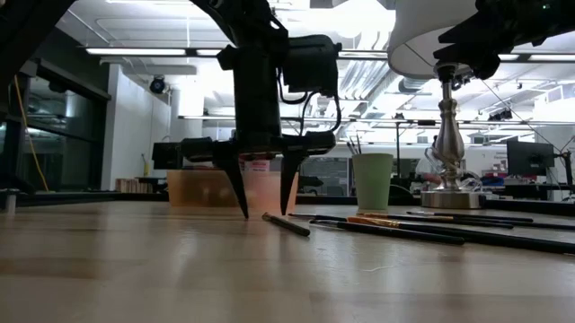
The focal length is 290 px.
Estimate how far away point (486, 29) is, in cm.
41.3
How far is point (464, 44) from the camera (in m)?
0.478
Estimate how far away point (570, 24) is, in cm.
41.1
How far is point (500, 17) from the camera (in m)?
0.396
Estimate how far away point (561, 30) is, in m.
0.420
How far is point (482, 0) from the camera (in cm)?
47.4
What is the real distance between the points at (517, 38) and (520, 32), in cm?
1.1
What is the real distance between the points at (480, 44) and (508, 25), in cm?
6.9
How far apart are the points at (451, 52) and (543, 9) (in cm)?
11.8
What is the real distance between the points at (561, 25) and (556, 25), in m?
0.008
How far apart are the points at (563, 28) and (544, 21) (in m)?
0.034
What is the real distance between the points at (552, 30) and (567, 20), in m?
0.018
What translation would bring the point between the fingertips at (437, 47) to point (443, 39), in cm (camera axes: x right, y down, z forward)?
-0.2, -0.4, -2.2
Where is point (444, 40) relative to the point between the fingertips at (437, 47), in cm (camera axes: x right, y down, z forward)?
-0.1, 0.0, -2.4
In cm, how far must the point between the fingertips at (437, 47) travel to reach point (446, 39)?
2.5
